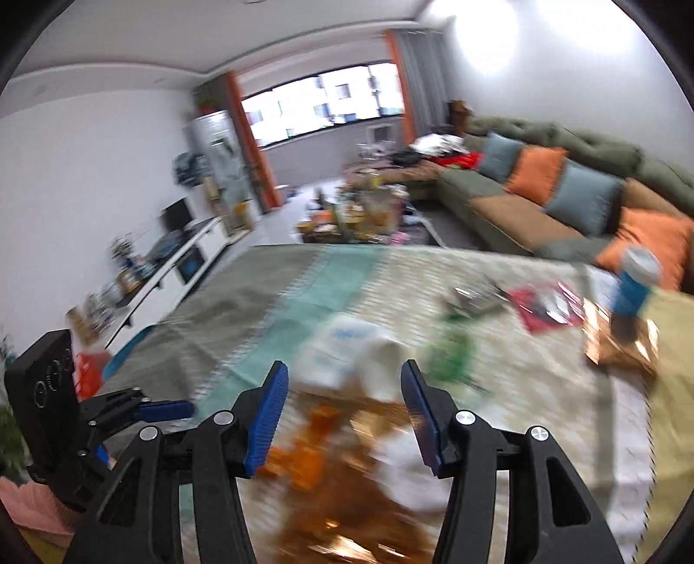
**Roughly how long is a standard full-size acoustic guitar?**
A full-size acoustic guitar is about one metre long.

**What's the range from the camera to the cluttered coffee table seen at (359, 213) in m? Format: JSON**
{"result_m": 1.09}

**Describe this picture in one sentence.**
A gripper with two blue-lined fingers reaches over a cloth-covered surface strewn with wrappers and other small items, in a living room with a window and seating in the background.

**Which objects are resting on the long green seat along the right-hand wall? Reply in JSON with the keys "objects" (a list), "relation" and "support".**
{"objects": ["orange cushions", "blue-grey cushions"], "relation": "on", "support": "green sofa"}

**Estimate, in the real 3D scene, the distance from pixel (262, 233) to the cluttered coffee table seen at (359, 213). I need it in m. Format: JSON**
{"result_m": 2.13}

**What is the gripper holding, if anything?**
Nothing; its fingers are open

